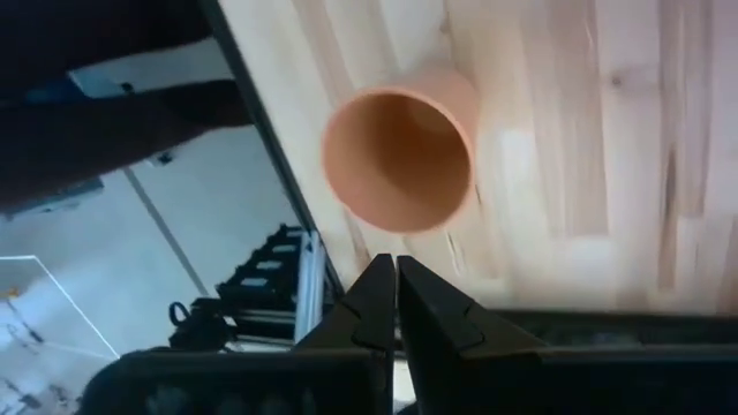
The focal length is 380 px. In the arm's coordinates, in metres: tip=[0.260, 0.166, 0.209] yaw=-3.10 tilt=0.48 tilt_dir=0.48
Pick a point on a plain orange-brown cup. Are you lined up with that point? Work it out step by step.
Plain orange-brown cup: at (400, 131)
Spot straight below the gripper: (472, 153)
Error right in the picture ≈ -0.067 m
Error up in the picture ≈ -0.028 m, ignoring height (the point only appears above the landing spot because of the viewpoint)
Picture right, in the arm's axes = (cos(yaw), sin(yaw)) = (cos(-3.10), sin(-3.10)) = (-0.999, -0.042)
Picture up, in the arm's axes = (-sin(yaw), cos(yaw)) = (0.042, -0.999)
Move = error right * picture right + error up * picture up = -0.067 * (-0.999, -0.042) + (-0.028) * (0.042, -0.999) = (0.066, 0.031) m
New position = tip + move = (0.260, 0.166) + (0.066, 0.031) = (0.326, 0.197) m
Length of the move = sqrt(0.066^2 + 0.031^2) = 0.073 m
Lined up (within 0.02 m)? 0.073 >= 0.02, so no
